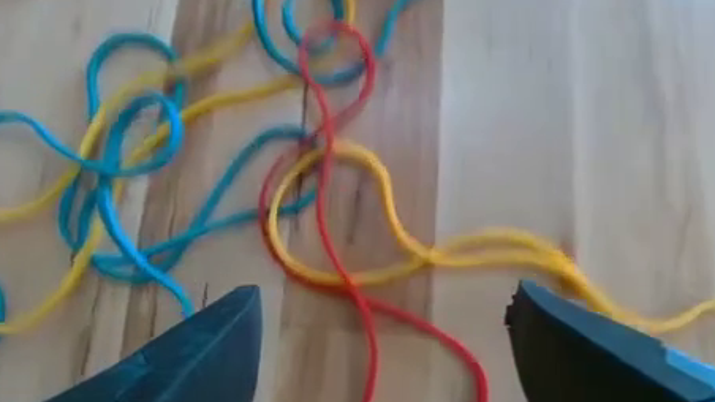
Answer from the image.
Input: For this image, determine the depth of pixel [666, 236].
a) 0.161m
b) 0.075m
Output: a
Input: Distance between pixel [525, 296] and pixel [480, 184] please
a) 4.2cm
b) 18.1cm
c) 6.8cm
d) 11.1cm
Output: c
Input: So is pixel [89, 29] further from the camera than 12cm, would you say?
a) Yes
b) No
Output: a
